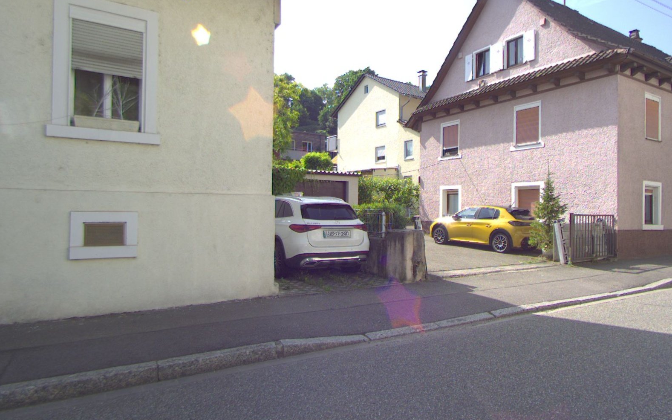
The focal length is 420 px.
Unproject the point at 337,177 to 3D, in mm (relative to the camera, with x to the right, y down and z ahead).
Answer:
(64, -1148, 15525)

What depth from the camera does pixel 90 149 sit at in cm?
568

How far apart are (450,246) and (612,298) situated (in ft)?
19.7

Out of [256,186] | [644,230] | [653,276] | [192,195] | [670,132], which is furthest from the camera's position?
[670,132]

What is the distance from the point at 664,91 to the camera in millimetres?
13713

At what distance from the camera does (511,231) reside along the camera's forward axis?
12863 millimetres

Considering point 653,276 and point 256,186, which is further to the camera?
point 653,276

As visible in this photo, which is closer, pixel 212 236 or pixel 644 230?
pixel 212 236

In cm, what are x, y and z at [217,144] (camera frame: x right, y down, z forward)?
(-183, -98, 652)

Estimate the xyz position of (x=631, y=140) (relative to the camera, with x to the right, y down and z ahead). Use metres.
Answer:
(9.03, -2.02, 12.62)

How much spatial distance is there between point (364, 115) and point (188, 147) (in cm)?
2899

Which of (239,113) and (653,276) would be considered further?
(653,276)

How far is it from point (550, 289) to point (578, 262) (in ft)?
12.0

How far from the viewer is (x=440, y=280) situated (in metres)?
8.35

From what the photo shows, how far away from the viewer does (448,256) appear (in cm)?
1133

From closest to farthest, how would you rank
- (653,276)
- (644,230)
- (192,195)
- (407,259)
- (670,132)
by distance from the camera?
(192,195) < (407,259) < (653,276) < (644,230) < (670,132)

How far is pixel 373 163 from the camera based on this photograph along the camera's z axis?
3319 cm

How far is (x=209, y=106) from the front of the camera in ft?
21.2

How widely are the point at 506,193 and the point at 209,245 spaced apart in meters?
12.0

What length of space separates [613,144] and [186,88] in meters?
11.9

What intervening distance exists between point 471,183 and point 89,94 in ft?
45.1

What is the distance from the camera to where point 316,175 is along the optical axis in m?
15.1

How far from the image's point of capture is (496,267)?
976 cm
